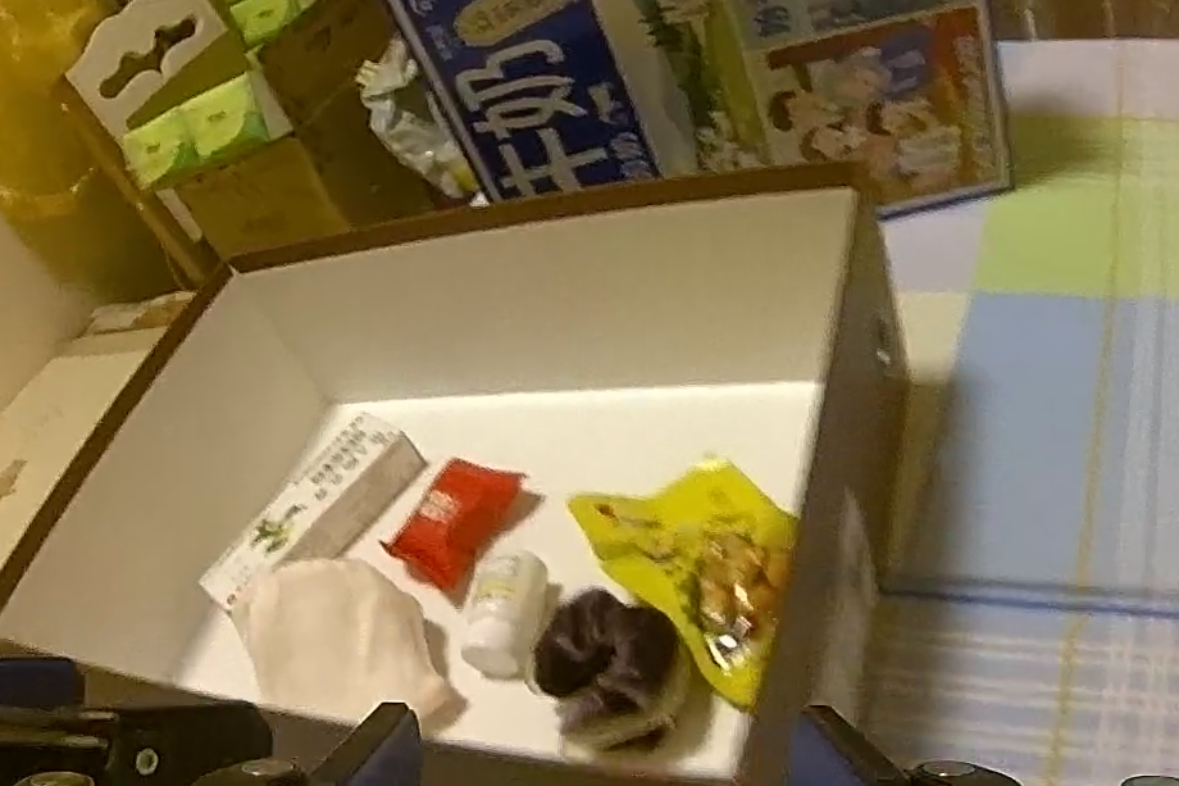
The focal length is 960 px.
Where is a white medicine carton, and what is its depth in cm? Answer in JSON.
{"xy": [326, 507], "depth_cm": 45.3}
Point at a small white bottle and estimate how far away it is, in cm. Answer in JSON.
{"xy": [508, 612], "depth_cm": 37.6}
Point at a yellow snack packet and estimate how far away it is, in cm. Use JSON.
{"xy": [697, 564], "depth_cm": 36.8}
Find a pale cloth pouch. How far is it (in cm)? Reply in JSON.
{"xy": [345, 635], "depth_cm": 37.2}
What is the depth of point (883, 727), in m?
0.314
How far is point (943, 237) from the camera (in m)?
0.468
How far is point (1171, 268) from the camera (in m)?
0.399
